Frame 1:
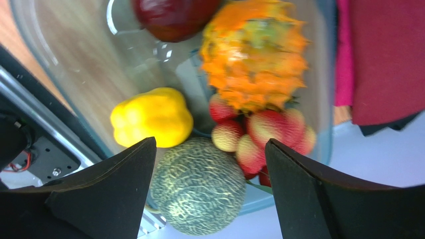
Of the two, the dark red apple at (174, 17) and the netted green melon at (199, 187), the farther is the netted green melon.
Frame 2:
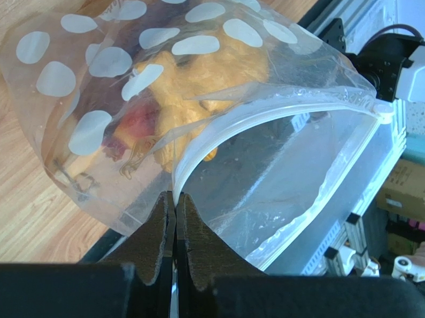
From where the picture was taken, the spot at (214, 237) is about 9.7cm away.
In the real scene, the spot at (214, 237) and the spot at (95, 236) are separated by 32.1cm, point to point.
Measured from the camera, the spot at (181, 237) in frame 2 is 9.6cm away.
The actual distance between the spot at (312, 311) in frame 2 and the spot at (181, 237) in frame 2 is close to 6.7cm.
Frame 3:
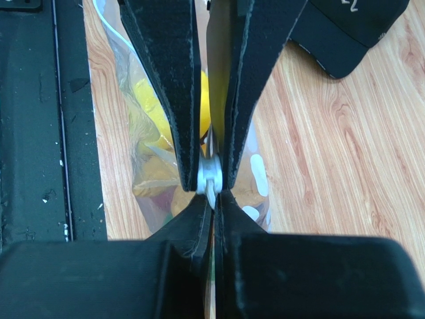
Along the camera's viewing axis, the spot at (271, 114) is 41.4cm out.
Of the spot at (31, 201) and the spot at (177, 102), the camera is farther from the spot at (31, 201).
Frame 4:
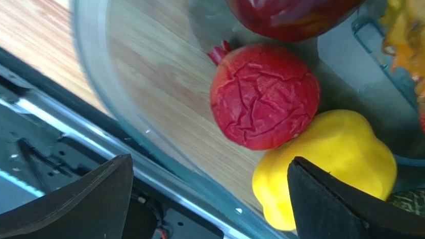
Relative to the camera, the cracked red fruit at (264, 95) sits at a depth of 18.2cm.
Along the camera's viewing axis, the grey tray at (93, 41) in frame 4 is 16.3cm out.
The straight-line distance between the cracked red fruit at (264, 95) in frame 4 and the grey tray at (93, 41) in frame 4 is 9.3cm.
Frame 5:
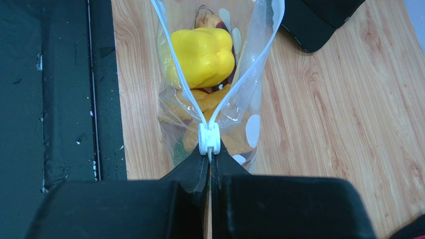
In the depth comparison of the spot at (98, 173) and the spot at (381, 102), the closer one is the spot at (98, 173).
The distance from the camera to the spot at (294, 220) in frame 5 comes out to 3.0cm.
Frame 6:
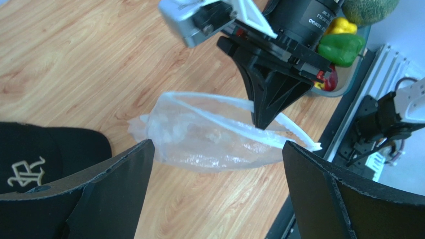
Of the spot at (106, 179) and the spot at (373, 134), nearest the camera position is the spot at (106, 179).
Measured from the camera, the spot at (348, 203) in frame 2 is 88.6cm away.
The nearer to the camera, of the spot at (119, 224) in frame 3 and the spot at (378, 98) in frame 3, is the spot at (119, 224) in frame 3.
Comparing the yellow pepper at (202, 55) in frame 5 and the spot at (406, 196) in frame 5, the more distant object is the spot at (406, 196) in frame 5.
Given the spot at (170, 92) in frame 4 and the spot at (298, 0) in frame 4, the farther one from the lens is the spot at (170, 92) in frame 4.
